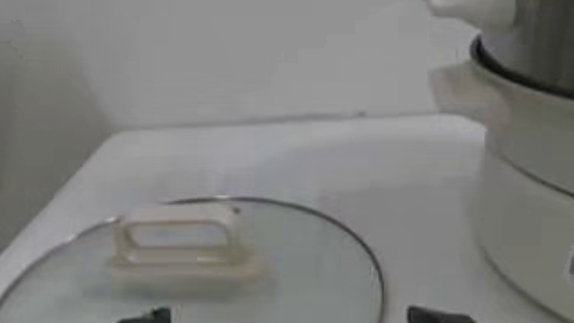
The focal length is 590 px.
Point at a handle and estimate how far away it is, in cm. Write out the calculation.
Position in the image: (476, 0)
Endpoints: (426, 0), (515, 0)
Apparent size = 515 − 426 = 89 px
Physical size ≈ 5.1 cm
Distance from the camera = focal length × physical size / apparent size = 590 × 5.1 / 89 = 33.8 cm
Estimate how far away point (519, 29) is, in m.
0.333
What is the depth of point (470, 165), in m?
0.585
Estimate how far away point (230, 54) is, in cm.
72.5
